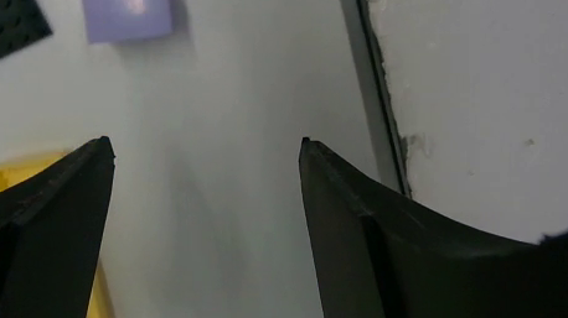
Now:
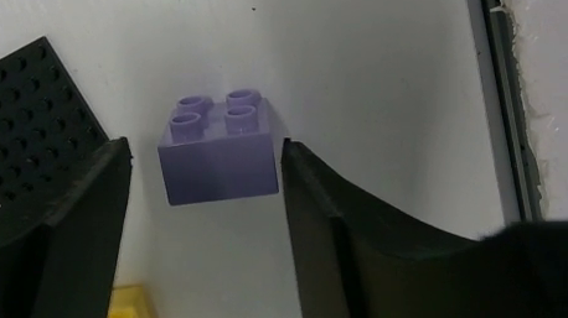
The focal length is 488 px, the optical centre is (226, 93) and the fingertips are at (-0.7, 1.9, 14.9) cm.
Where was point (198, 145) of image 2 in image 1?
out of view
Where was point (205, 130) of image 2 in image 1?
out of view
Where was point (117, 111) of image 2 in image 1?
out of view
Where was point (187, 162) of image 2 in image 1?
[104, 6]
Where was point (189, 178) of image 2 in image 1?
[105, 19]
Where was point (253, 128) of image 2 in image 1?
out of view
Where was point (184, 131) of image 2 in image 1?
out of view
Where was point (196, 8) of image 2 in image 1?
out of view
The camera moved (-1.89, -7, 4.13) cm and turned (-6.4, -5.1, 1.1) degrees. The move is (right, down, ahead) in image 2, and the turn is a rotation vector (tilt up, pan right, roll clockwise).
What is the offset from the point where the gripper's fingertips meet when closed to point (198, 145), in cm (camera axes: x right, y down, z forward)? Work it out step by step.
Same point in image 1: out of view, so can't triangulate
Depth ≈ 13.3 cm
Right of the camera = (x - centre x) * depth / focal length = (198 - 226) * 13.3 / 488 = -0.8 cm
Down from the camera = (y - centre y) * depth / focal length = (145 - 93) * 13.3 / 488 = 1.4 cm
Offset = (right, down, depth) - fingertips = (-0.8, 1.4, 13.3) - (-0.7, 1.9, 14.9) = (-0.1, -0.5, -1.6) cm
Between the fingers? maybe
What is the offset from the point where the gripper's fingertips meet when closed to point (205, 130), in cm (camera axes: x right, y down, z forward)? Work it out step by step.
Same point in image 1: out of view, so can't triangulate
Depth ≈ 14.0 cm
Right of the camera = (x - centre x) * depth / focal length = (205 - 226) * 14.0 / 488 = -0.6 cm
Down from the camera = (y - centre y) * depth / focal length = (130 - 93) * 14.0 / 488 = 1.1 cm
Offset = (right, down, depth) - fingertips = (-0.6, 1.1, 14.0) - (-0.7, 1.9, 14.9) = (0.1, -0.8, -0.9) cm
Between the fingers? maybe
